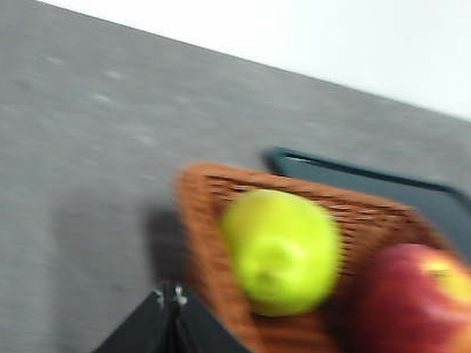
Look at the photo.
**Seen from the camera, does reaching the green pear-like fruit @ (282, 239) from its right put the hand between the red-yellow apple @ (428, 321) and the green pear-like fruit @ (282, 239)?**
yes

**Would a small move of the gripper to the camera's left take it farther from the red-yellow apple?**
yes

